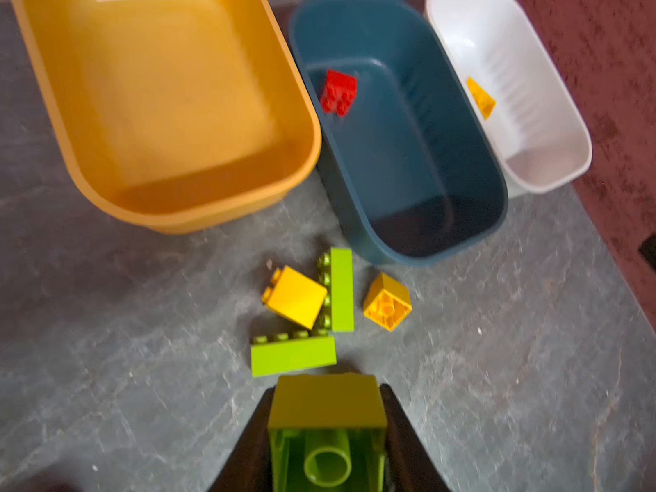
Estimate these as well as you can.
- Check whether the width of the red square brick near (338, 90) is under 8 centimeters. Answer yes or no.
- yes
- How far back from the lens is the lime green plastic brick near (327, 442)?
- 7 centimeters.
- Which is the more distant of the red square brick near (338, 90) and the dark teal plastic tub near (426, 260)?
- The red square brick, by depth.
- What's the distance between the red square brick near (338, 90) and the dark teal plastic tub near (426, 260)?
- About 18 centimeters, straight-line.
